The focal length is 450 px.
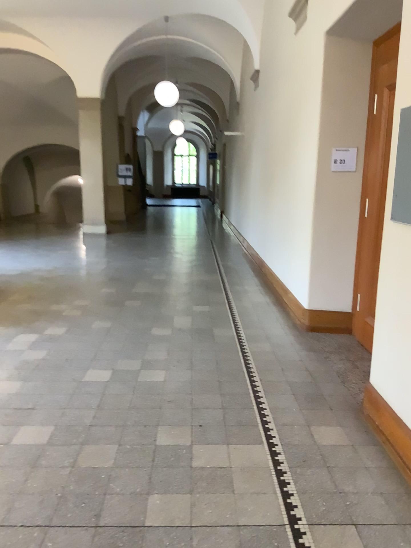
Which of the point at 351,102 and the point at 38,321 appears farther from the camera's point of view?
the point at 38,321

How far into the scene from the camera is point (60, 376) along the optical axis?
10.8 ft

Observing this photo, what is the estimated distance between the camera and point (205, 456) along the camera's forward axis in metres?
2.39

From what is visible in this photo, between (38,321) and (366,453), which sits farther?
(38,321)

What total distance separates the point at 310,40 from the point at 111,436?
3762 mm

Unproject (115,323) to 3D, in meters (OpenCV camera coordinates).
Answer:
(-0.87, 0.54, 4.43)

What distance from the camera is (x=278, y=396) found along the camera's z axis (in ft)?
10.1

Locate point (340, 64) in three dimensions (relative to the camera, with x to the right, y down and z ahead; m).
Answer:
(1.19, -1.79, 4.00)

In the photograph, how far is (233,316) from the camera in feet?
15.3

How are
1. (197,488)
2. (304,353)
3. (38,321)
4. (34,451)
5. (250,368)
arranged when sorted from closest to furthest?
1. (197,488)
2. (34,451)
3. (250,368)
4. (304,353)
5. (38,321)

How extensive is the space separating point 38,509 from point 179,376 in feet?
4.82

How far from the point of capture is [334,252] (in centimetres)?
432

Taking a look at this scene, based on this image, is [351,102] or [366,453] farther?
[351,102]

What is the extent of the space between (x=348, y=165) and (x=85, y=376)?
2.91 metres

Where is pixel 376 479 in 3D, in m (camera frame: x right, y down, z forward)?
(0.84, 1.03, 2.22)

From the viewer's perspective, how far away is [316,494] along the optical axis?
2.12 m

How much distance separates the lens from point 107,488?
2135mm

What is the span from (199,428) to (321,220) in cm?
241

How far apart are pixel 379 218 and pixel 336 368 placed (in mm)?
1279

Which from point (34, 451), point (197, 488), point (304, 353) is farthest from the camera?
point (304, 353)

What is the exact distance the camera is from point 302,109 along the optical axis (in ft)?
14.8

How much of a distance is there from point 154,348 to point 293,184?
2.24 meters

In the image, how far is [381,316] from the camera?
2658 millimetres
